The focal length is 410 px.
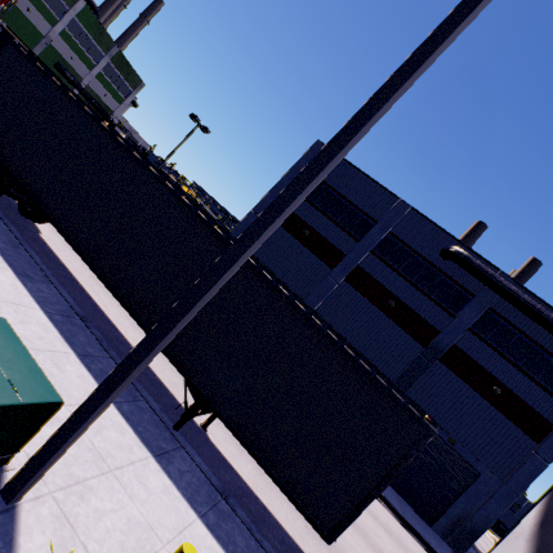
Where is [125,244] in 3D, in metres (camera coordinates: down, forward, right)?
(-0.75, 9.51, -3.59)

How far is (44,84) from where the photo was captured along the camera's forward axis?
11.3 m

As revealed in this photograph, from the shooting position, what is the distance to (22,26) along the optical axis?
1926 inches

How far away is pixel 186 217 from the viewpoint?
30.8 ft

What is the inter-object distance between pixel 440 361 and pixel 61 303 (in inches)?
961

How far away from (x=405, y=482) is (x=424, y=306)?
1125cm

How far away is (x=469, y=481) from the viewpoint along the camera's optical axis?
25847mm

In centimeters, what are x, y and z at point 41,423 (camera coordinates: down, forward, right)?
(162, 432, -258)

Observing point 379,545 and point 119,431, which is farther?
point 379,545

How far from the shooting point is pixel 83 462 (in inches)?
214

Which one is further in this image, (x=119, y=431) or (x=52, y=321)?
(x=52, y=321)

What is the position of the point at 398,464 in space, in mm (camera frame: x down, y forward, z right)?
(3308, 7393, 2117)

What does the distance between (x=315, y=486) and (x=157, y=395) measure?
4.46 metres

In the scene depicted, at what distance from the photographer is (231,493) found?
8852 millimetres

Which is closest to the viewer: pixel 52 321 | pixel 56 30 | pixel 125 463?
pixel 125 463

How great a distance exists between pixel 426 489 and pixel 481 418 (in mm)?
5538

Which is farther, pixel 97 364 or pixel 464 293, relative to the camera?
pixel 464 293

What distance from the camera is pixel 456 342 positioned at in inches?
1084

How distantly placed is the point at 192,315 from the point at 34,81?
1113 centimetres

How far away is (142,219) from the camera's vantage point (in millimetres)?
9584

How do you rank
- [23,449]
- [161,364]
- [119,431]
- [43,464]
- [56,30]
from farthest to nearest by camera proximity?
[56,30]
[161,364]
[119,431]
[23,449]
[43,464]

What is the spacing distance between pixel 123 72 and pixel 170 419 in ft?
224

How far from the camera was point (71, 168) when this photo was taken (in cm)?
1037
